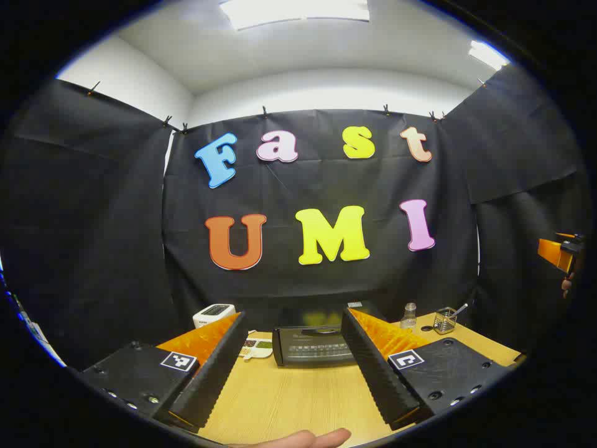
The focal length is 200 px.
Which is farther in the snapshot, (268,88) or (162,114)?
(268,88)

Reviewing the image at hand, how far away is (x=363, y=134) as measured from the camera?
0.992 metres

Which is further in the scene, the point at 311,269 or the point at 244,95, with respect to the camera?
the point at 244,95

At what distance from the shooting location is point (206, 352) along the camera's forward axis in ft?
0.246

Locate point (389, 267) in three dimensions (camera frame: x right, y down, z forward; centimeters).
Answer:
(43.2, 23.0, 85.1)

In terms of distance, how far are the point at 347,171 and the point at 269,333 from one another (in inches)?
37.45

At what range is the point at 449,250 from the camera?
81.6 centimetres

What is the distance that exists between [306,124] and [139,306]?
4.448 ft

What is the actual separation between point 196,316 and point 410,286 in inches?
37.27

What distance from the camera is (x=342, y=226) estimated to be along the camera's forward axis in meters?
0.925

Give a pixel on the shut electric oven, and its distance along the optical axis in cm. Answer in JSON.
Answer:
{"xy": [311, 346], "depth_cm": 47.4}

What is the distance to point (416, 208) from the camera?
89.0 cm

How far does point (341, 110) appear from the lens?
1020 millimetres

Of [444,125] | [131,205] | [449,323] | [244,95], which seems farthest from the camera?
[244,95]

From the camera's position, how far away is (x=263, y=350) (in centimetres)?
57.4

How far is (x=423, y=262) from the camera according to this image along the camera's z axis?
2.724ft

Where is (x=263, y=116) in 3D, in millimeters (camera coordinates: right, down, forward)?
(-204, -736, 1018)

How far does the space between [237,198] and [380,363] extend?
3.183ft

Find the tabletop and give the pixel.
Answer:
(285, 398)
